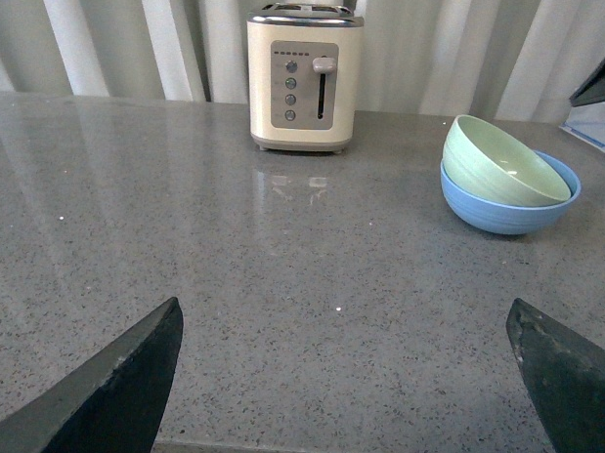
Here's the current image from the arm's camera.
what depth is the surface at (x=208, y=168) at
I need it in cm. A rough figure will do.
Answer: 53
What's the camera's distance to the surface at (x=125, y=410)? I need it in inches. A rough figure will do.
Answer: 3
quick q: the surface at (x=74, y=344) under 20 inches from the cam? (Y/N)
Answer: Y.
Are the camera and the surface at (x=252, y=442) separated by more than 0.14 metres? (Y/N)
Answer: Y.
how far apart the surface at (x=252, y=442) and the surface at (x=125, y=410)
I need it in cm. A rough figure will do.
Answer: 17
